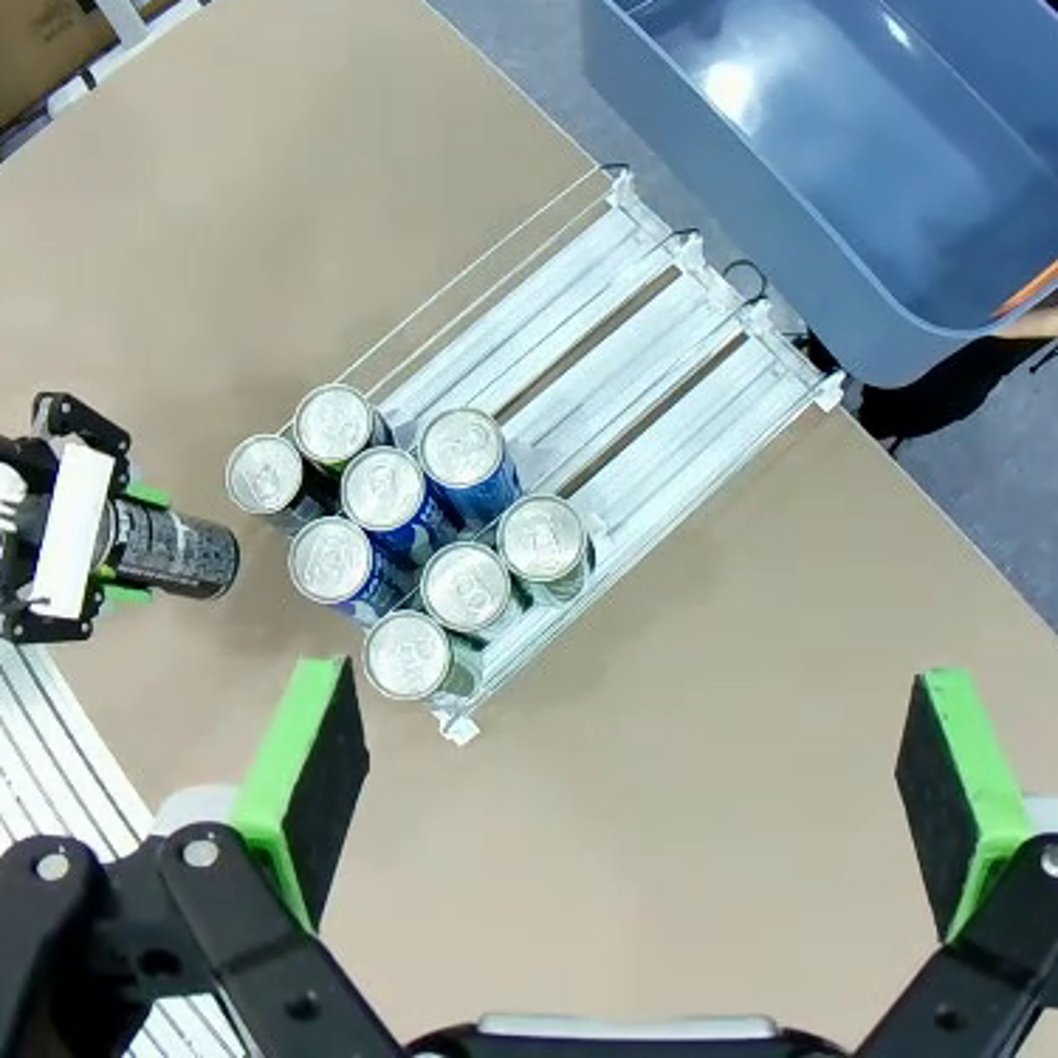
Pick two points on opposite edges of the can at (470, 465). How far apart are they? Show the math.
Actual size ≈ 4.7 cm
Opposite edges: (435, 484), (505, 448)
Size in the image = √((505 - 435)² + (484 - 448)²) = 79 px
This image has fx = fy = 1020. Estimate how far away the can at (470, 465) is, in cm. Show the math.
Depth = focal length × actual size / size in the image = 1020 × 4.7 / 79 = 60.7 cm
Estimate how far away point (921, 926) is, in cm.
63.6
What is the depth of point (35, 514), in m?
0.395
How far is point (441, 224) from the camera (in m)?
0.806
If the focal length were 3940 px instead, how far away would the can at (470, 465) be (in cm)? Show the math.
Depth = focal length × actual size / size in the image = 3940 × 4.7 / 79 = 234.4 cm
